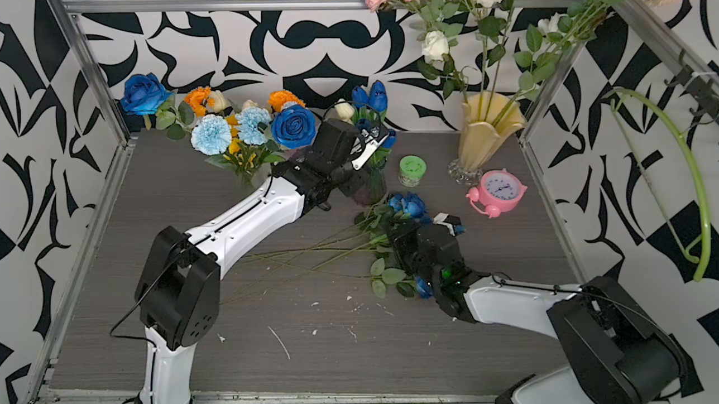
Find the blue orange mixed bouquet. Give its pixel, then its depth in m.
(240, 134), 0.735 m
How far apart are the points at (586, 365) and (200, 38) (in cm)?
98.3
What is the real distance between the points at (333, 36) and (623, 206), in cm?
74.5
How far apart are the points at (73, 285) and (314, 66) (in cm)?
78.9
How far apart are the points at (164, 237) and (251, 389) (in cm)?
44.3
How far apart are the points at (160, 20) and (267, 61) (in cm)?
27.3
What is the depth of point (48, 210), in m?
0.934
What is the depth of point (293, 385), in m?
0.807
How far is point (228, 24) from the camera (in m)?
1.014
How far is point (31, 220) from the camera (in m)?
0.868
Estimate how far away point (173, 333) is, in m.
0.500
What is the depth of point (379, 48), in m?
1.071
